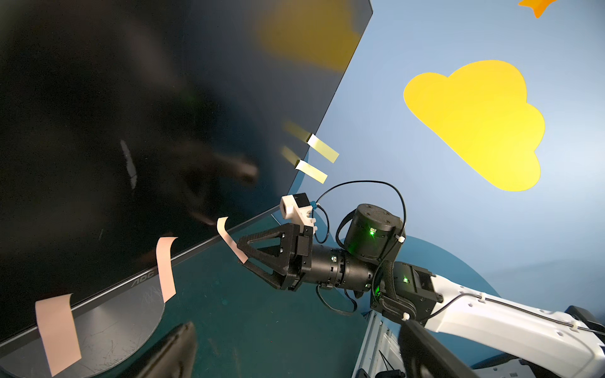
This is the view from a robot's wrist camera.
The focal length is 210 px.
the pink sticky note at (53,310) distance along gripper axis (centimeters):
5
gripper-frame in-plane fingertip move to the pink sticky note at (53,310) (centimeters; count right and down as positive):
[-19, 5]
